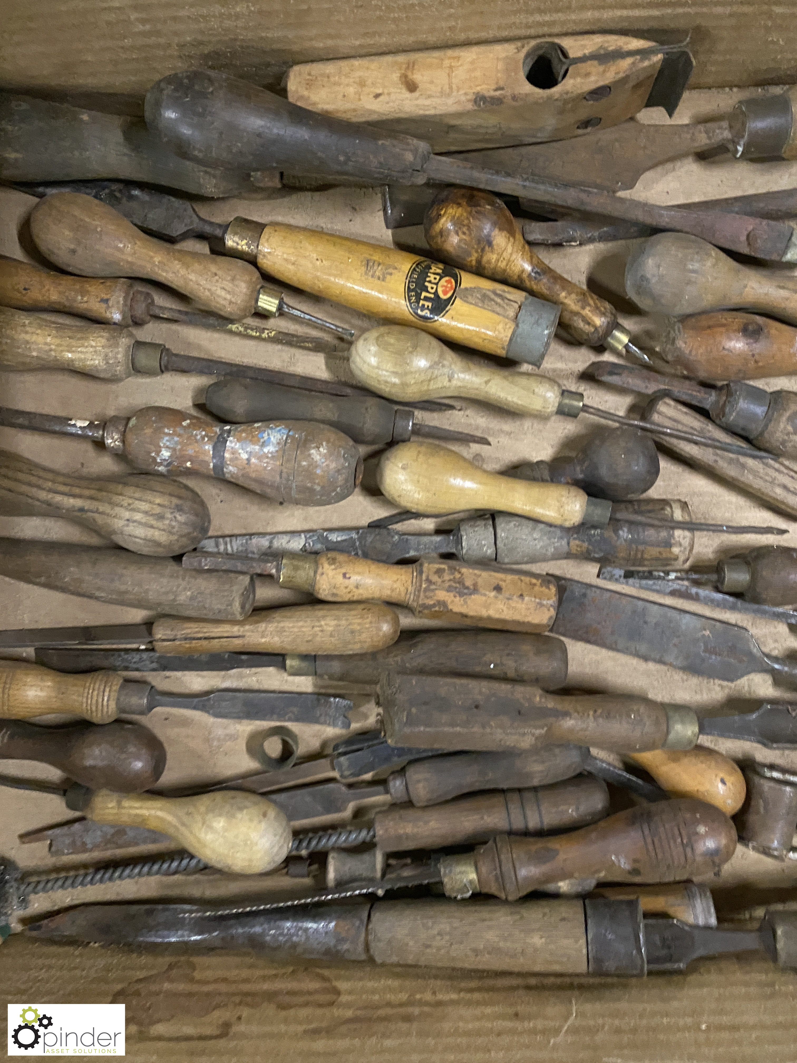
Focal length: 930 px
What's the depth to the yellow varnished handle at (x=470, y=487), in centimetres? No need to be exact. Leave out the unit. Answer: 42
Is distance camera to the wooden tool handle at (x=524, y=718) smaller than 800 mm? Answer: yes
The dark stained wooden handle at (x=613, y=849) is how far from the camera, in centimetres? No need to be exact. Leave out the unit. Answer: 41
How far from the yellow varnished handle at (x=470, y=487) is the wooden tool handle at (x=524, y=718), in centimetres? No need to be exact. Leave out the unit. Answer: 10
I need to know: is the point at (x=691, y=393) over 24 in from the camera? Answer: no
